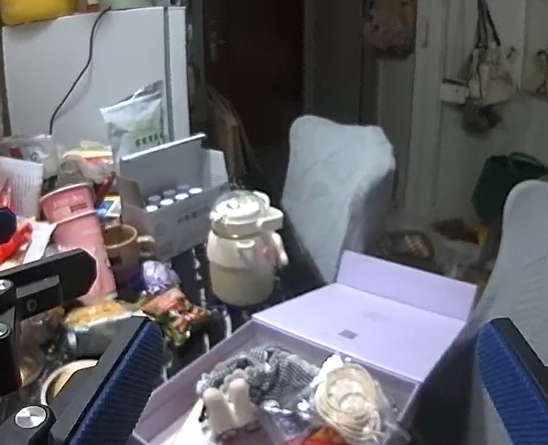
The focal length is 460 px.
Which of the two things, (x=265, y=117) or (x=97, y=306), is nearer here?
(x=97, y=306)

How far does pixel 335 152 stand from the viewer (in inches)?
35.90

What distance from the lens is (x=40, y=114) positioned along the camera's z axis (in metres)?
1.073

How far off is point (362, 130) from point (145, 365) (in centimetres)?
82.2

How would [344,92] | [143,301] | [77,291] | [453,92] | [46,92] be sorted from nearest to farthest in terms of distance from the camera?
[77,291] → [143,301] → [46,92] → [453,92] → [344,92]

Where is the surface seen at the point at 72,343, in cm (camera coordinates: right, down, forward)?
(-26.9, 16.2, 55.0)

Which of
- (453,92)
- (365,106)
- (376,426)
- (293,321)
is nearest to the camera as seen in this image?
(376,426)

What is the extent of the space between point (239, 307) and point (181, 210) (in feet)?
0.753

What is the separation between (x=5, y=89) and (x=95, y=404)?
1234 mm

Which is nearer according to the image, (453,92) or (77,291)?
(77,291)

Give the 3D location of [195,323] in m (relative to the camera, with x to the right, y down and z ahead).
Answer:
(-0.109, 0.139, 0.613)

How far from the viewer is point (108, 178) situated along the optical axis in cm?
70.5

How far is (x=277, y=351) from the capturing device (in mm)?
472

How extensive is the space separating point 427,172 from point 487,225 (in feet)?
1.397

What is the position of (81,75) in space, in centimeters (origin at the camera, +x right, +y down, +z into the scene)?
(-50.2, -36.7, 105.4)

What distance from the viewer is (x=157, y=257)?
781 mm

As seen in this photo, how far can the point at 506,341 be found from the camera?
0.337 feet

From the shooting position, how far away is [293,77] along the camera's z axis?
3955 millimetres

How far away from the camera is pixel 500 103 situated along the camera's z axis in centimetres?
202.8

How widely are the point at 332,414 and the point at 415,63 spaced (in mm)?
1950

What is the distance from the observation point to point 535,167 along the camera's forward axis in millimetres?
1903

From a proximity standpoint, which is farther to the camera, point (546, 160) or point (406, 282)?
point (546, 160)

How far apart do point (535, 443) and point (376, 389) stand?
1.144 ft
